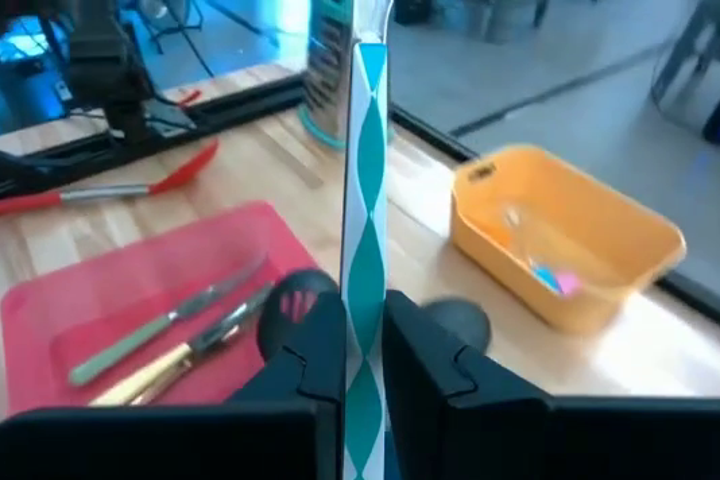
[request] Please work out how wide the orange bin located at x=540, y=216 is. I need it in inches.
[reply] Around 7.9 in.
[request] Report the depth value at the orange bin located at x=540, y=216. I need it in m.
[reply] Around 0.529 m.
